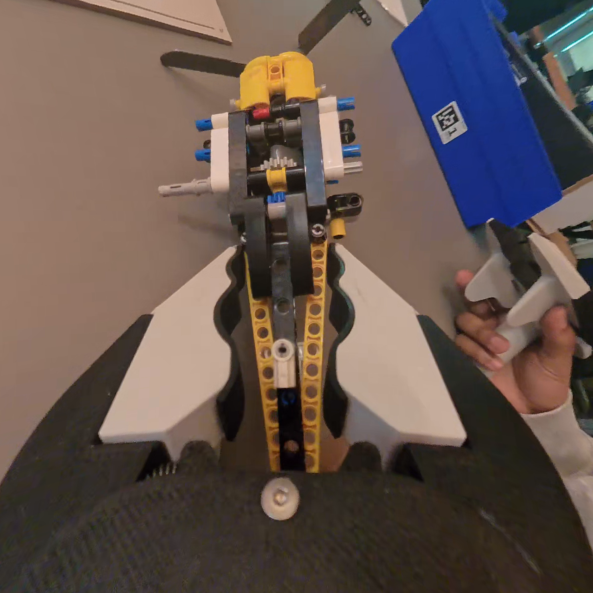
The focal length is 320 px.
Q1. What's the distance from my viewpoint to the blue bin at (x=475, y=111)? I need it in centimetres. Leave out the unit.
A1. 37.5

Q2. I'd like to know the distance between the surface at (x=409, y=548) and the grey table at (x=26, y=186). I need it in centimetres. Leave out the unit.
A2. 16.2

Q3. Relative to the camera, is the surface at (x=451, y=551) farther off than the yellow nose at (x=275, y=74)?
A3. nope

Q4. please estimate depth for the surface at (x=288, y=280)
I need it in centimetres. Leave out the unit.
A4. 12.6

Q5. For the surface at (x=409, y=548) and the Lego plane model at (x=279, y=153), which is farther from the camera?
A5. Lego plane model at (x=279, y=153)

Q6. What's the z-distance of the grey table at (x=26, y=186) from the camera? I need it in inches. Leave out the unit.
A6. 4.7

